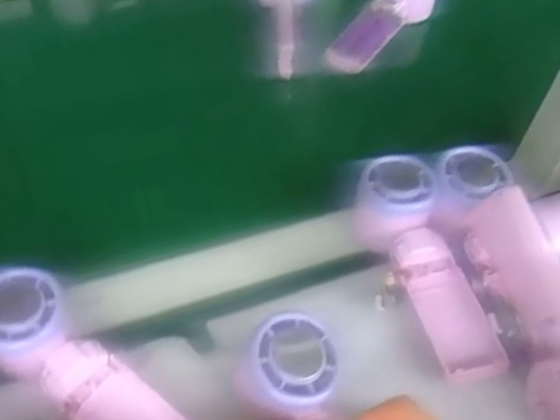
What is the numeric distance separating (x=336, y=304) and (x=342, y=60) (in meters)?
0.28

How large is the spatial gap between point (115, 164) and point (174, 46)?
185mm

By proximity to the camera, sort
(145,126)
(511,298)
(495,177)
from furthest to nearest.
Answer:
(145,126) → (495,177) → (511,298)

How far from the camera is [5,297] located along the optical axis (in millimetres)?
357

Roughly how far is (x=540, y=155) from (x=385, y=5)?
0.810 ft

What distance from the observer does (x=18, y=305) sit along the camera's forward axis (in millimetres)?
356

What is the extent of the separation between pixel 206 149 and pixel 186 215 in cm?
10.5

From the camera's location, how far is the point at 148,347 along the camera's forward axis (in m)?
0.39

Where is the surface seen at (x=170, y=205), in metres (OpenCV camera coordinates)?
(-0.166, -0.007, 0.900)

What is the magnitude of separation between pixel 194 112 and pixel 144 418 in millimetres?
579

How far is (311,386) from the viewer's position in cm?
33.2

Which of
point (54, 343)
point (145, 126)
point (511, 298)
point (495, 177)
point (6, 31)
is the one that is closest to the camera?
point (54, 343)

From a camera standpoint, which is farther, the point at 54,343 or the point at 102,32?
the point at 102,32

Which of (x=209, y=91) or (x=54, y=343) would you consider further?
(x=209, y=91)

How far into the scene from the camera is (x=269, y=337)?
1.115 ft

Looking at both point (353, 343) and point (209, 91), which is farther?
point (209, 91)

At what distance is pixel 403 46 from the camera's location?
71.0 centimetres

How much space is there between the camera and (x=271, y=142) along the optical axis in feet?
2.91

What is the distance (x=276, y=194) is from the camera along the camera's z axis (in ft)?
2.97

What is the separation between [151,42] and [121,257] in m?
0.31

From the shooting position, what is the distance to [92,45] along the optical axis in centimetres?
76.7

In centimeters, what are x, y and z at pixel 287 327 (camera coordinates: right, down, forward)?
(0.4, 6.9, 34.6)

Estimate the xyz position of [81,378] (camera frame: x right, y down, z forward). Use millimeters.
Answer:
(-122, 103, 359)
